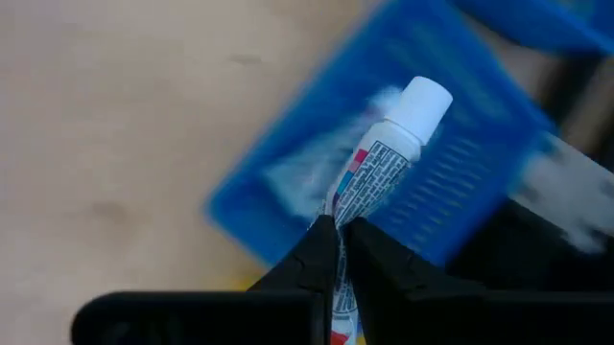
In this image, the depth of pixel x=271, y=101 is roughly 206 millimetres.
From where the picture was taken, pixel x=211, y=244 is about 214 millimetres away.
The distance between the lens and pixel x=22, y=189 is 188 millimetres.
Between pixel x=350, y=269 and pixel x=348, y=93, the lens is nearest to pixel x=350, y=269.
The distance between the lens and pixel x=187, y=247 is 211 millimetres.
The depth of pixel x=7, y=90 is 179 millimetres.
